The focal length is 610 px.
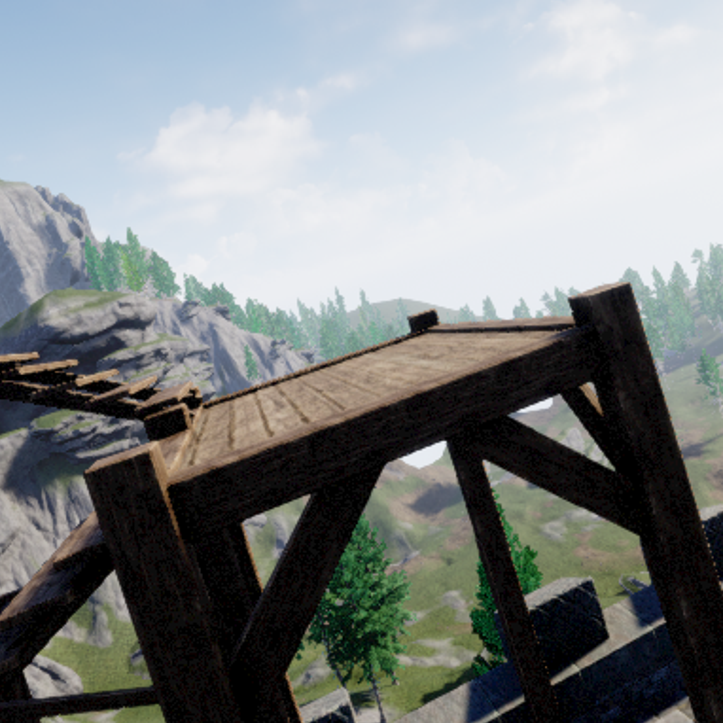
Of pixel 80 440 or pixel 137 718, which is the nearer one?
pixel 137 718

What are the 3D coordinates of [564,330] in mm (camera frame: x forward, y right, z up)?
(3911, 1357, 208)

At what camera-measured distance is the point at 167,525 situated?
10.5ft

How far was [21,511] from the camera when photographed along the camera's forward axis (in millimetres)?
76778

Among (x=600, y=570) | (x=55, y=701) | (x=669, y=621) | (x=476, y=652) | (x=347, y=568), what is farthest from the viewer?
(x=600, y=570)

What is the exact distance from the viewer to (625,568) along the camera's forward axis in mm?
62734

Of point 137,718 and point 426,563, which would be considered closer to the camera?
point 137,718

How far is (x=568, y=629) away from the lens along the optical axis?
927cm

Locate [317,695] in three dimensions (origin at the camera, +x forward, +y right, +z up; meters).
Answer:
(51.63, -3.25, -26.42)

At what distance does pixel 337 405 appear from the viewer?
4242 mm

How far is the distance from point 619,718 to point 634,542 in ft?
214

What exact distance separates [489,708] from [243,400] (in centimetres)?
596

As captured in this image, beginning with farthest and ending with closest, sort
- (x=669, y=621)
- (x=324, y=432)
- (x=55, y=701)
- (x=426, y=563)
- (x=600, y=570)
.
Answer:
1. (x=426, y=563)
2. (x=600, y=570)
3. (x=55, y=701)
4. (x=669, y=621)
5. (x=324, y=432)

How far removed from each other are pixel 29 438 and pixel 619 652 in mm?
82817

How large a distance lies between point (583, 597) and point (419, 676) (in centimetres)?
4676

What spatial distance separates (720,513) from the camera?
32.1 feet

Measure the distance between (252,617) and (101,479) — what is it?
1082 mm

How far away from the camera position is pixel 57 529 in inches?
3043

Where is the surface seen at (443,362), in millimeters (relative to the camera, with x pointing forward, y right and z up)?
(4609, 642, -1)

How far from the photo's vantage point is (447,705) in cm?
937

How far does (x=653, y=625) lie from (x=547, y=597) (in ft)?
5.70

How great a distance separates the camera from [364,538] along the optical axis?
47.8 meters

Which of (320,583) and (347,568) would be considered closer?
(320,583)
